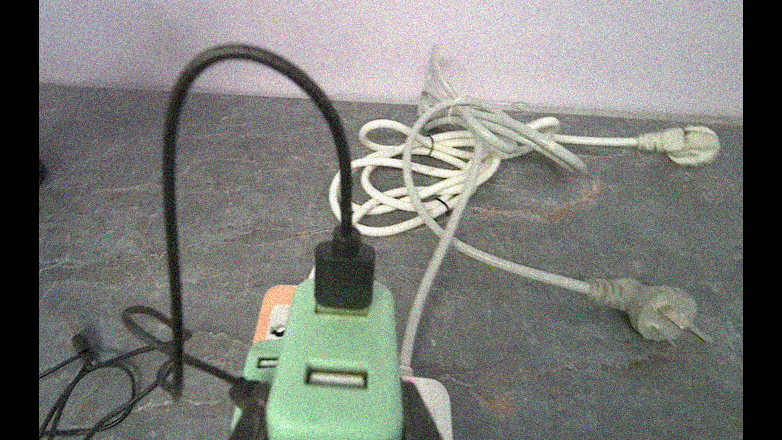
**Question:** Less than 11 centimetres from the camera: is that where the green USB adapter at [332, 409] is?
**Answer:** Yes.

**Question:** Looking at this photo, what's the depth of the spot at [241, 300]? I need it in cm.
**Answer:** Approx. 28.8 centimetres.

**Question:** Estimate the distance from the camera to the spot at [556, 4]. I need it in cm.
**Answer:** Approx. 40.9 centimetres.

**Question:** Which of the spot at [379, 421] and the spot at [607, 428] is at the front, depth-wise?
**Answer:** The spot at [379, 421].

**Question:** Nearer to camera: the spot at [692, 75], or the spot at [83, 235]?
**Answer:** The spot at [83, 235].

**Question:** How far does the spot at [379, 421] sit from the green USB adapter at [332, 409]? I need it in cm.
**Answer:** Approx. 0.8 centimetres.

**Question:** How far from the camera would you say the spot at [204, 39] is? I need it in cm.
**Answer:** Approx. 48.5 centimetres.

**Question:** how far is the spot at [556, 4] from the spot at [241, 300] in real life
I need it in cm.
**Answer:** Approx. 39.8 centimetres.

